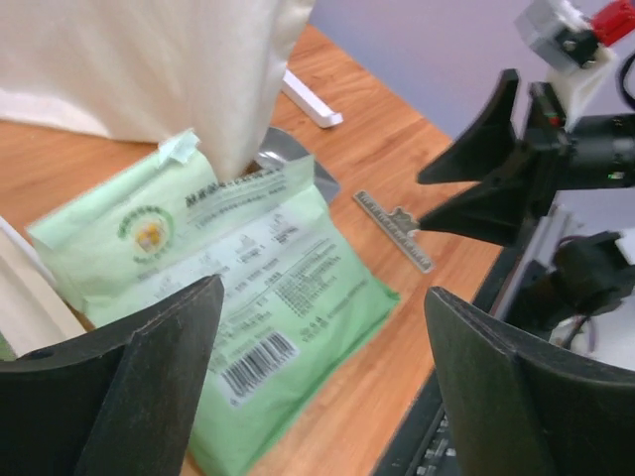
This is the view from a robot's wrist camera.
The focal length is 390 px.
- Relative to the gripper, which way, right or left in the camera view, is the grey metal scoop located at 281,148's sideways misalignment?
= left
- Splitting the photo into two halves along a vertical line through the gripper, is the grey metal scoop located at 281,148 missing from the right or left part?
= right
